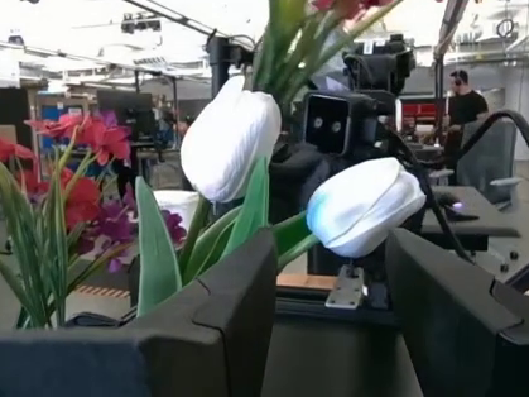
Prompt: side-to-side offset of the white tulip near (370,196) from fingertips
Answer in a sentence.
Response: The arm's lateral step to align the jaws with the white tulip near (370,196) is 0.017 m right.

